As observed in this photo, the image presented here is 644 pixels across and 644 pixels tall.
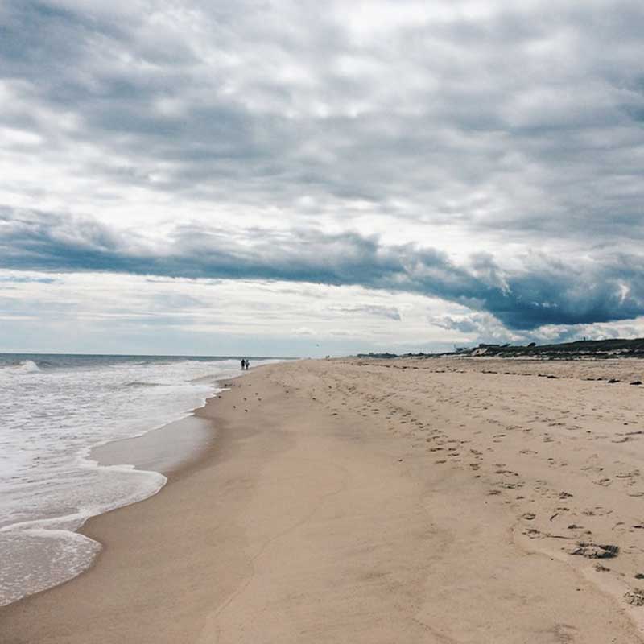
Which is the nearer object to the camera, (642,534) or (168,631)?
(168,631)

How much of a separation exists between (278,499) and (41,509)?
134 inches

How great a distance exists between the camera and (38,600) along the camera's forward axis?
489cm

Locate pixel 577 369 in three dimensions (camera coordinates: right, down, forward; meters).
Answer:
(16.35, 3.06, 35.09)

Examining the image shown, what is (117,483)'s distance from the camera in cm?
952

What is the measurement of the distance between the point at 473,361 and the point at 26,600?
2484 inches

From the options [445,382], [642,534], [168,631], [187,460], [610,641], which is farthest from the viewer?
[445,382]

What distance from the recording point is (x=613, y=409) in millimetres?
13883

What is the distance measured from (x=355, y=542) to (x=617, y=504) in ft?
10.2

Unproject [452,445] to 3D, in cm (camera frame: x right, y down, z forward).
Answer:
(254, 241, 1070)

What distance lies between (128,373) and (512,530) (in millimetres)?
57972

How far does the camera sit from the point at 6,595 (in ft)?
16.3

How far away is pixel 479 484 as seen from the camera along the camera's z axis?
7.71 metres

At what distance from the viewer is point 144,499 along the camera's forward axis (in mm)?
8438

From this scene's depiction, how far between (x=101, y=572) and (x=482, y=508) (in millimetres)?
4303

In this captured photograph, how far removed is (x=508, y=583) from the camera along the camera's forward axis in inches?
176

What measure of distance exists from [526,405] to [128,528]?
11.9 m

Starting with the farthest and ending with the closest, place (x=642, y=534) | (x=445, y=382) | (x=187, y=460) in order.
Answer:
1. (x=445, y=382)
2. (x=187, y=460)
3. (x=642, y=534)

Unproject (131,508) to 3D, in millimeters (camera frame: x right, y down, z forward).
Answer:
(-2754, 2696, 7934)

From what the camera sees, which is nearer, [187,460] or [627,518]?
[627,518]

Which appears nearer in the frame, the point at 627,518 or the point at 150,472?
the point at 627,518

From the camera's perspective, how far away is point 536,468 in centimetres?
835

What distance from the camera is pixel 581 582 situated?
4391mm
